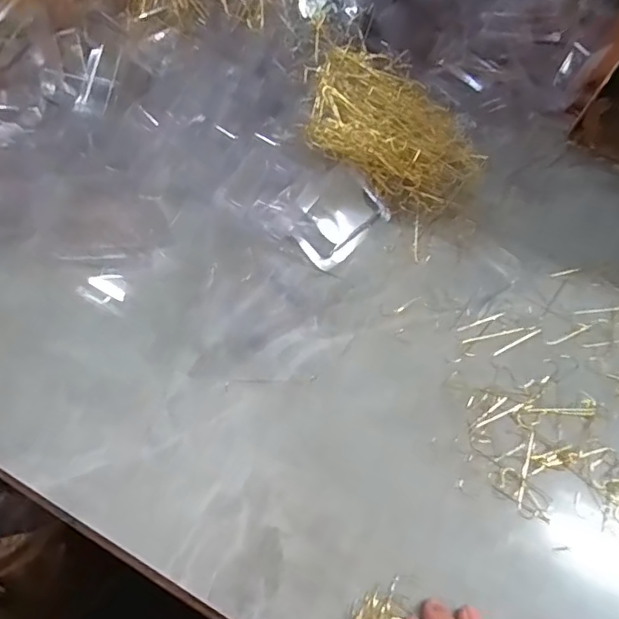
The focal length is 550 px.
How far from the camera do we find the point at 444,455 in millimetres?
371

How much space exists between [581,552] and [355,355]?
19.1cm

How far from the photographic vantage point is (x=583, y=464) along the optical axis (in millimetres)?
373

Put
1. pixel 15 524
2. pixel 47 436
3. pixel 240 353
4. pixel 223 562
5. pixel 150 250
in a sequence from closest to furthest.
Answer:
pixel 223 562 → pixel 47 436 → pixel 240 353 → pixel 150 250 → pixel 15 524

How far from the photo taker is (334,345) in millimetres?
416

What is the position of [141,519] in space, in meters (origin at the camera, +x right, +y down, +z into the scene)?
(-0.102, 0.128, 0.335)

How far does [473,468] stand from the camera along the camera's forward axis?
0.366 meters

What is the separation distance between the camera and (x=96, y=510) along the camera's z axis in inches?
13.28

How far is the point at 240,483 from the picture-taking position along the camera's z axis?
0.349 meters

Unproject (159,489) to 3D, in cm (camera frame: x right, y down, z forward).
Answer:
(-9.4, 11.3, 34.6)

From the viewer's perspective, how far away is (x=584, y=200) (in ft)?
1.763

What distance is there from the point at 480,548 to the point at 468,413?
0.295 feet

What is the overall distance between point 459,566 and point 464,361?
0.145 metres

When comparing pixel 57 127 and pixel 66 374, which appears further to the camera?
pixel 57 127

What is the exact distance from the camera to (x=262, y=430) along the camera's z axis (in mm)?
372

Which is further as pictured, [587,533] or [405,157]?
[405,157]

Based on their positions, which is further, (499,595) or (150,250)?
(150,250)

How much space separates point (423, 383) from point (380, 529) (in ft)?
0.360

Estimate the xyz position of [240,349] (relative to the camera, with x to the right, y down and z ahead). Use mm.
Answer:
(-52, 30, 411)

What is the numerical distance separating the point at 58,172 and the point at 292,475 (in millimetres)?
323

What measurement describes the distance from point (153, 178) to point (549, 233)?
1.198 feet

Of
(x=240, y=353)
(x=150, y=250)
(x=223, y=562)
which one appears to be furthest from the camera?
(x=150, y=250)

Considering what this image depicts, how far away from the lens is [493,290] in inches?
18.02
